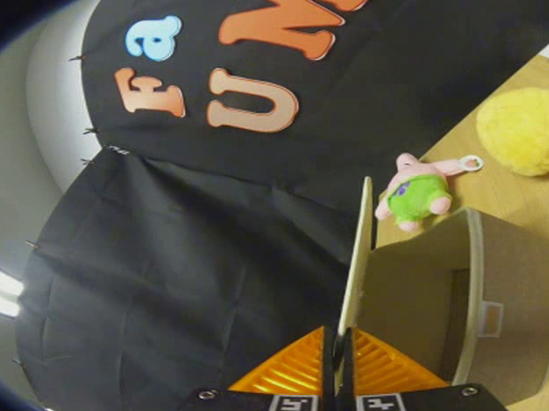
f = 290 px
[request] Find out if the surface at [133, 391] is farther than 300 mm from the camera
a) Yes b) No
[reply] a)
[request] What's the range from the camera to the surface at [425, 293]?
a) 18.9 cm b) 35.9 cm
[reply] b)
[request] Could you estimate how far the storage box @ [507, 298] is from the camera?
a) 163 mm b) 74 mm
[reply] a)
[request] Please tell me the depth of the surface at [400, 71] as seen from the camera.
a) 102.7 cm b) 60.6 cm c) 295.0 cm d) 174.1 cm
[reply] b)
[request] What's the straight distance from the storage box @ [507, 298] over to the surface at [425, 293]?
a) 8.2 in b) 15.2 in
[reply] a)
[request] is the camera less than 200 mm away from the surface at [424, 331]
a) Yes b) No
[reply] b)
